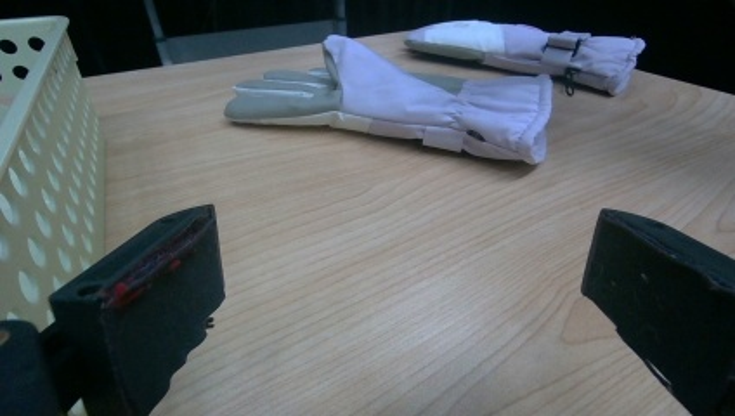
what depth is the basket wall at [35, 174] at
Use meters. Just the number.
0.126

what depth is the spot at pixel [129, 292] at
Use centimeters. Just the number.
5.8

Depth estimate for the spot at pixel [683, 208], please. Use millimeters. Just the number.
214

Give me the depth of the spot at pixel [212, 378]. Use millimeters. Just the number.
135

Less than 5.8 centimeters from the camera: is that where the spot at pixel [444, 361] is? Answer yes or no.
no

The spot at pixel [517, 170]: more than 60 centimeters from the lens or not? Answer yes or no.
no

